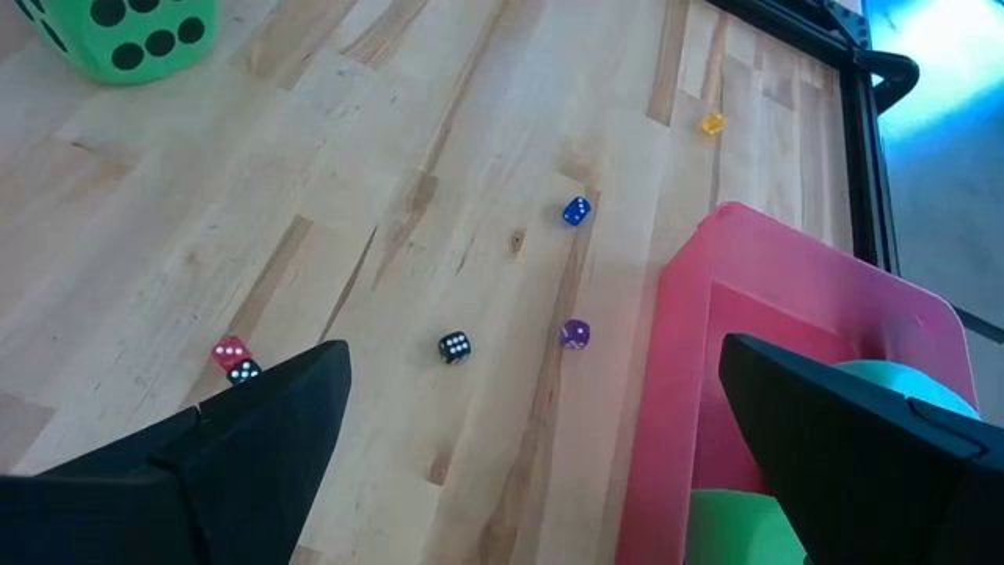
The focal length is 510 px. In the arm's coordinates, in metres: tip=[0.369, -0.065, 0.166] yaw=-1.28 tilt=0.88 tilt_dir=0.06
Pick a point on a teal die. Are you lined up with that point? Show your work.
Teal die: at (127, 40)
Spot straight below the gripper: (427, 476)
Error right in the image ≈ -0.186 m
Error up in the image ≈ 0.212 m
Image right, in the arm's axes = (cos(yaw), sin(yaw)) = (cos(-1.28), sin(-1.28)) = (0.287, -0.958)
Image up, in the arm's axes = (-sin(yaw), cos(yaw)) = (0.958, 0.287)
Move = error right × image right + error up × image up = -0.186 × (0.287, -0.958) + 0.212 × (0.958, 0.287) = (0.150, 0.239) m
New position = tip + move = (0.369, -0.065) + (0.150, 0.239) = (0.519, 0.174) m
Distance to move = √(0.150² + 0.239²) = 0.282 m
Lined up (within 0.02 m)? 0.282 ≥ 0.02, so no
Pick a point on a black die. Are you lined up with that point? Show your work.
Black die: at (455, 344)
Spot straight below the gripper: (427, 476)
Error right in the image ≈ 0.008 m
Error up in the image ≈ 0.066 m
Image right, in the arm's axes = (cos(yaw), sin(yaw)) = (cos(-1.28), sin(-1.28)) = (0.287, -0.958)
Image up, in the arm's axes = (-sin(yaw), cos(yaw)) = (0.958, 0.287)
Move = error right × image right + error up × image up = 0.008 × (0.287, -0.958) + 0.066 × (0.958, 0.287) = (0.066, 0.011) m
New position = tip + move = (0.369, -0.065) + (0.066, 0.011) = (0.435, -0.054) m
Distance to move = √(0.066² + 0.011²) = 0.067 m
Lined up (within 0.02 m)? 0.067 ≥ 0.02, so no
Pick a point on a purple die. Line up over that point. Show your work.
Purple die: at (573, 328)
Spot straight below the gripper: (427, 476)
Error right in the image ≈ 0.079 m
Error up in the image ≈ 0.085 m
Image right, in the arm's axes = (cos(yaw), sin(yaw)) = (cos(-1.28), sin(-1.28)) = (0.287, -0.958)
Image up, in the arm's axes = (-sin(yaw), cos(yaw)) = (0.958, 0.287)
Move = error right × image right + error up × image up = 0.079 × (0.287, -0.958) + 0.085 × (0.958, 0.287) = (0.104, -0.051) m
New position = tip + move = (0.369, -0.065) + (0.104, -0.051) = (0.473, -0.116) m
Distance to move = √(0.104² + (-0.051)²) = 0.116 m
Already lined up (within 0.02 m)? 0.116 ≥ 0.02, so no
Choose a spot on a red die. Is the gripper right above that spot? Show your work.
Red die: at (231, 352)
Spot straight below the gripper: (427, 476)
Error right in the image ≈ -0.101 m
Error up in the image ≈ 0.051 m
Image right, in the arm's axes = (cos(yaw), sin(yaw)) = (cos(-1.28), sin(-1.28)) = (0.287, -0.958)
Image up, in the arm's axes = (-sin(yaw), cos(yaw)) = (0.958, 0.287)
Move = error right × image right + error up × image up = -0.101 × (0.287, -0.958) + 0.051 × (0.958, 0.287) = (0.020, 0.111) m
New position = tip + move = (0.369, -0.065) + (0.020, 0.111) = (0.389, 0.046) m
Distance to move = √(0.020² + 0.111²) = 0.113 m
Lined up (within 0.02 m)? 0.113 ≥ 0.02, so no
